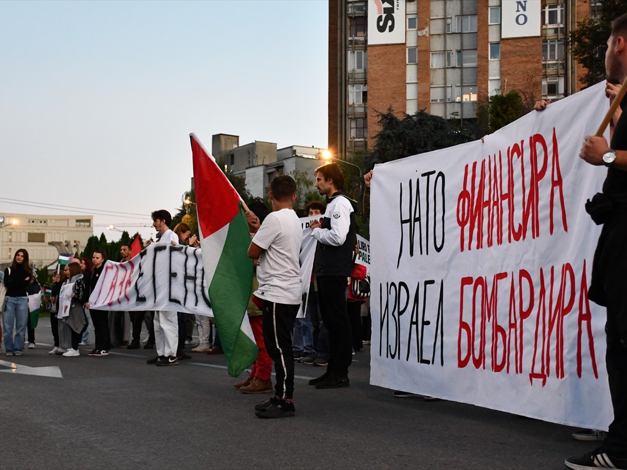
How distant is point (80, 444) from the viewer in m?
5.32

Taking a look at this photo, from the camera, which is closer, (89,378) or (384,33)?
(89,378)

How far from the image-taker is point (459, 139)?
49628mm

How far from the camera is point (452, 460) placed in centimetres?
460

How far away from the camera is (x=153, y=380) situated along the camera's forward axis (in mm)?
8594

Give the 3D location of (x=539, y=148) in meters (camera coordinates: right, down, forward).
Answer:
(1.50, -0.58, 5.34)

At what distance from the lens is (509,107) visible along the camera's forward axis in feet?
156

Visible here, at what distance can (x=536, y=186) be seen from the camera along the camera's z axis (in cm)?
531

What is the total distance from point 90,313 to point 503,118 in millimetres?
38299

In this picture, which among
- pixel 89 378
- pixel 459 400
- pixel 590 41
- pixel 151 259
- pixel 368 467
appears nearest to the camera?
pixel 368 467

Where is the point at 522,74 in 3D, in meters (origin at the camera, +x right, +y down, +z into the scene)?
(16.27, -12.49, 62.69)

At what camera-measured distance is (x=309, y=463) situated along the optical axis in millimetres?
4634

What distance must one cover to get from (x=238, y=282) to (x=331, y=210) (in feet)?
4.47

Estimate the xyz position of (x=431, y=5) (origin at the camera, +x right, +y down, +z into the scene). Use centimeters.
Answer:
(935, -1817, 6378)

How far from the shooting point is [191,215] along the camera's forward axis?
78.1 metres

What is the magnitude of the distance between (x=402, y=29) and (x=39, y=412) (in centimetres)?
6168

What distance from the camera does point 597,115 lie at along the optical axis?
4.79 meters

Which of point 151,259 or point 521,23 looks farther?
point 521,23

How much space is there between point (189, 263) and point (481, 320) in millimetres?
6313

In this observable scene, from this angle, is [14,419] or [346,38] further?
[346,38]

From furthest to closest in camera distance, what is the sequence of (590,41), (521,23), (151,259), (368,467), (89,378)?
(521,23) → (590,41) → (151,259) → (89,378) → (368,467)

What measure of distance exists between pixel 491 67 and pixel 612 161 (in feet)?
205

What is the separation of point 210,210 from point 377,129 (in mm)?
59022
